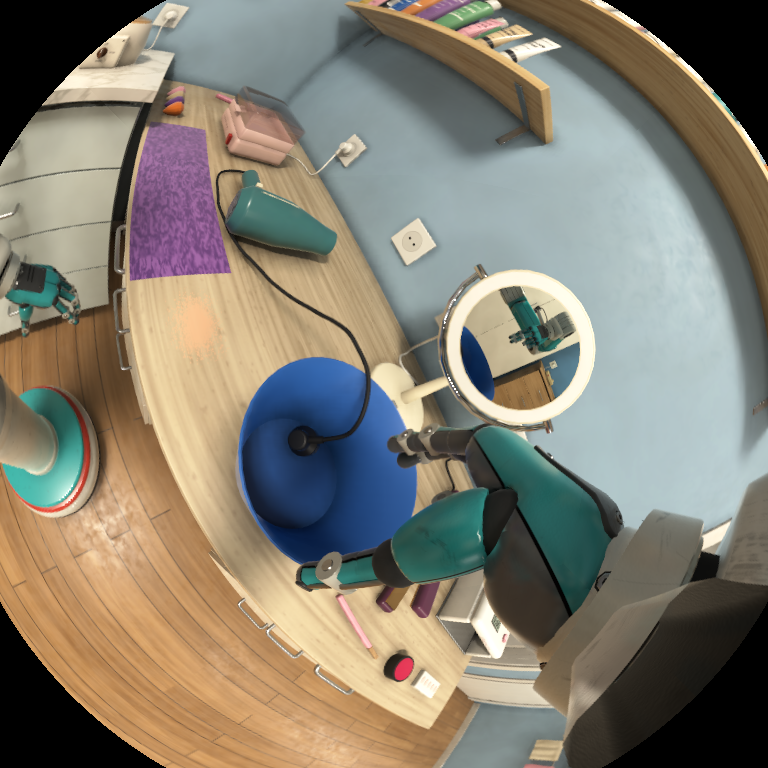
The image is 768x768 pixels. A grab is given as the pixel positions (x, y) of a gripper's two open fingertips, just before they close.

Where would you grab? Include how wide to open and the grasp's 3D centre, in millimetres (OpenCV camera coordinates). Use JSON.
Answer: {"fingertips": [[386, 683], [405, 649]], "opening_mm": 72, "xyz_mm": [19, 442, 246]}

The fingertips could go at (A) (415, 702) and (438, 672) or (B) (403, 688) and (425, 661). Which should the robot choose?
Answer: A

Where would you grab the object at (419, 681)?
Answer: [[415, 696], [431, 672]]

